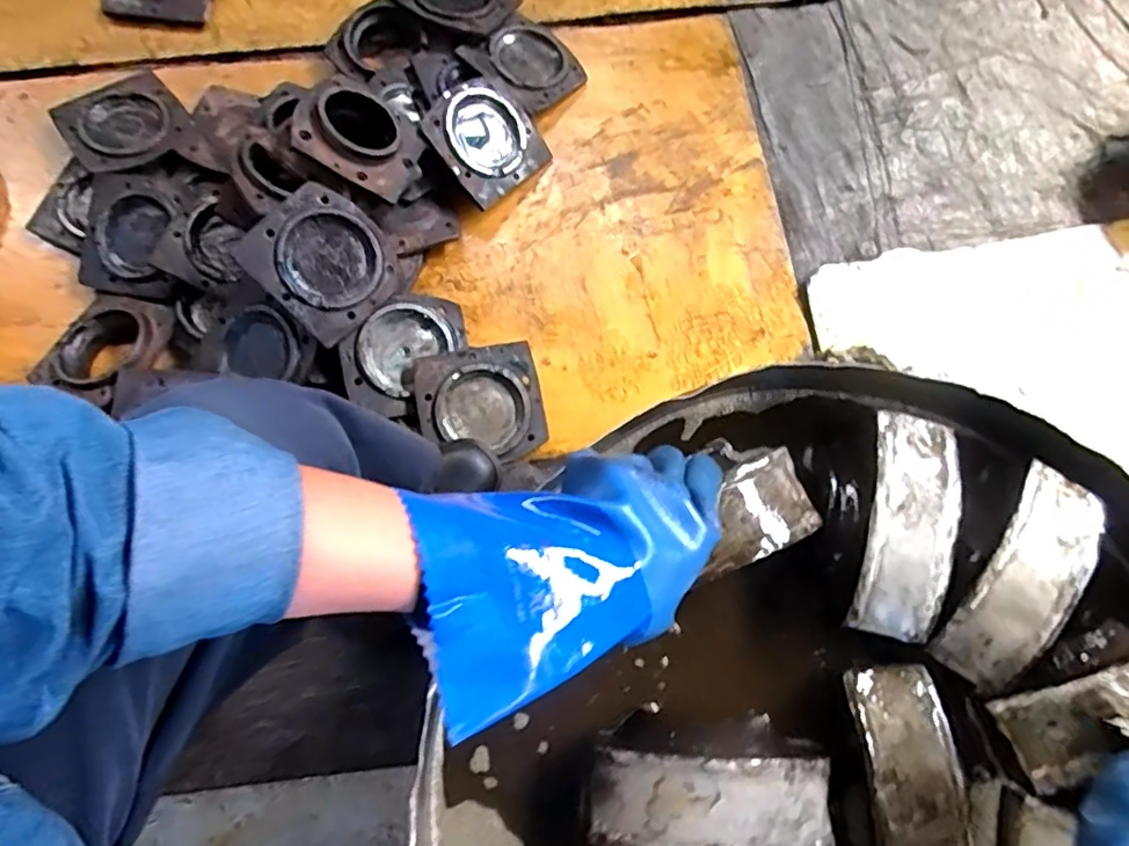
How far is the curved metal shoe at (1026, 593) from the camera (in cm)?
47.2
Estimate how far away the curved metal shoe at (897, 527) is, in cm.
47.3
